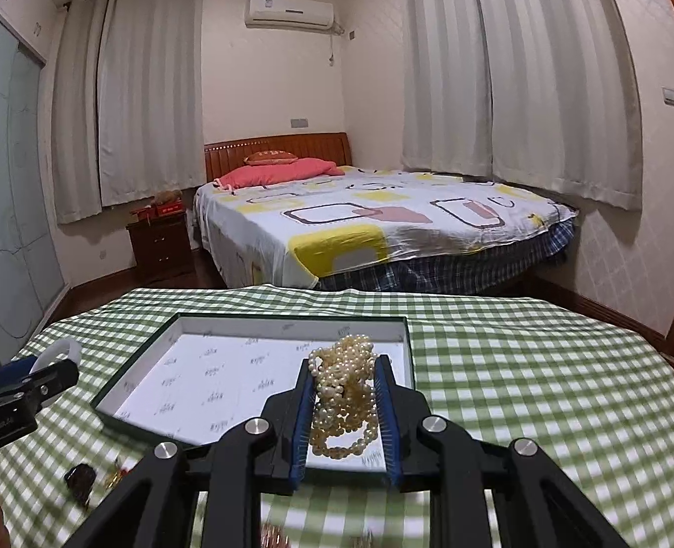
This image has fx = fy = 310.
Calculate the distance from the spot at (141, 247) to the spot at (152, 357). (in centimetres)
I'd say 191.3 centimetres.
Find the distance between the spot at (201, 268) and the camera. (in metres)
I'd say 2.130 metres.
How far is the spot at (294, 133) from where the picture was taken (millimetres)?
The spot at (294, 133) sits about 2562 millimetres away.
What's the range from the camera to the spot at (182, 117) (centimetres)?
192.1 centimetres.
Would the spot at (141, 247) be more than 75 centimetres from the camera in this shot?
yes
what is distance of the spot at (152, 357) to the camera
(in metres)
That's 0.333 metres.
